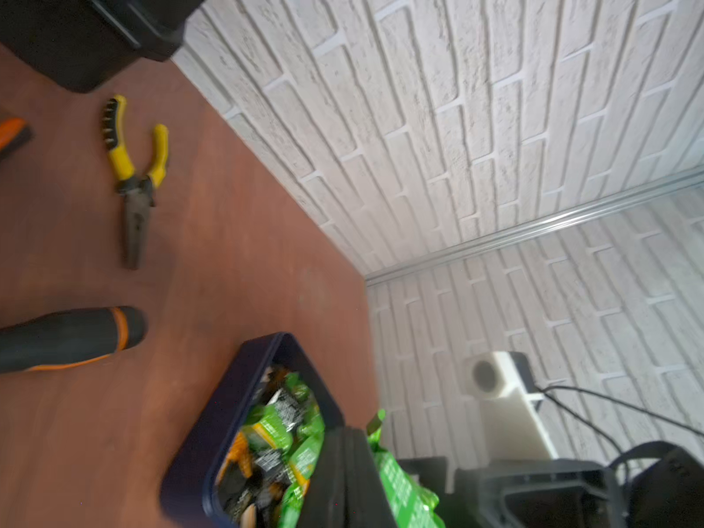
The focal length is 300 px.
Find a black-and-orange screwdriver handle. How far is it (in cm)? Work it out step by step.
Location: (72, 338)
Edge pixels: (32, 319), (41, 369)
Size in pixels = √((41 - 32)² + (369 - 319)²) = 51 px
Physical size ≈ 2.9 cm
Depth = focal length × physical size / size in pixels = 300 × 2.9 / 51 = 17.1 cm
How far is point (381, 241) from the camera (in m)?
0.819
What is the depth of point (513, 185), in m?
0.691
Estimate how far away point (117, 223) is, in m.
0.266
